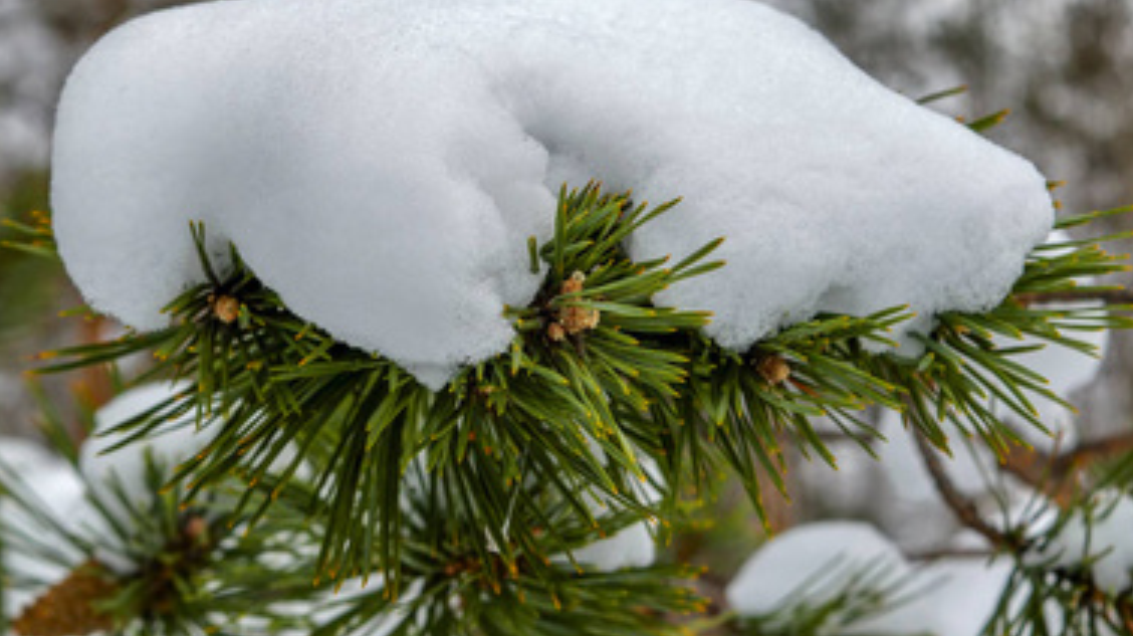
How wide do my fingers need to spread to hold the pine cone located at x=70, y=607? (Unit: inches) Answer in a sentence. For the pine cone located at x=70, y=607, the width is 0.8 in.
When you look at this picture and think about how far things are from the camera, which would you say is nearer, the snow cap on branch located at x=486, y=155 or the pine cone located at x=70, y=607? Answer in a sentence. Looking at the snow cap on branch located at x=486, y=155 and the pine cone located at x=70, y=607, the camera sits closer to the snow cap on branch.
